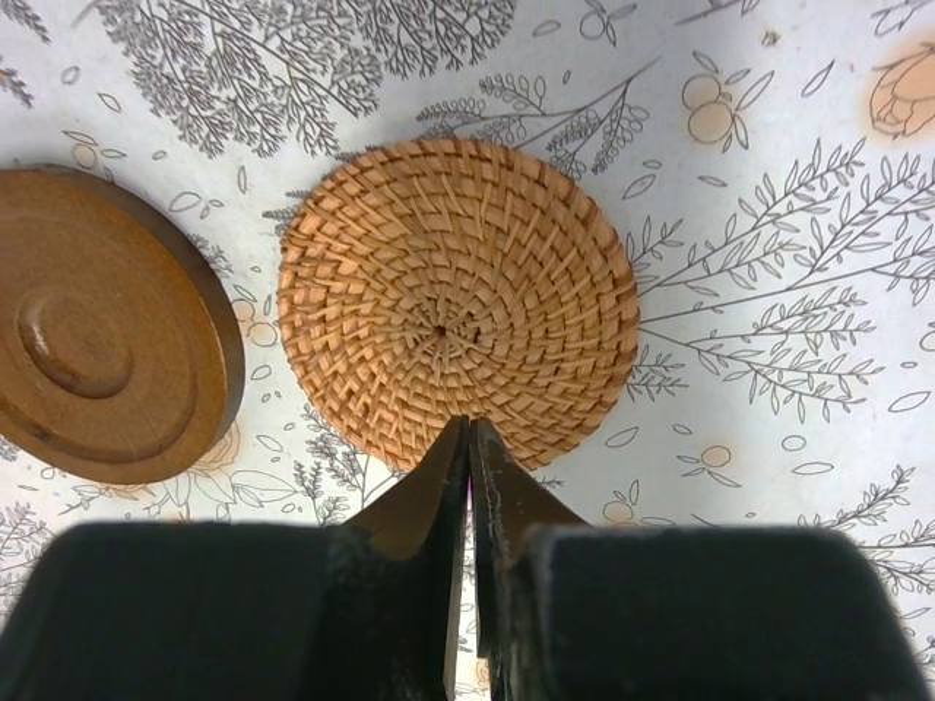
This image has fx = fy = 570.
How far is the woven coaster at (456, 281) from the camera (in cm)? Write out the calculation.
True size ≈ 10.4 cm
Opposite edges: (279, 306), (636, 302)
Apparent size = √((636 - 279)² + (306 - 302)²) = 357 px
Distance from the camera = focal length × true size / apparent size = 570 × 10.4 / 357 = 16.6 cm
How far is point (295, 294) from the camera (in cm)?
16.9
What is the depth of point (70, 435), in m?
0.202
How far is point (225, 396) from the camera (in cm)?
18.2
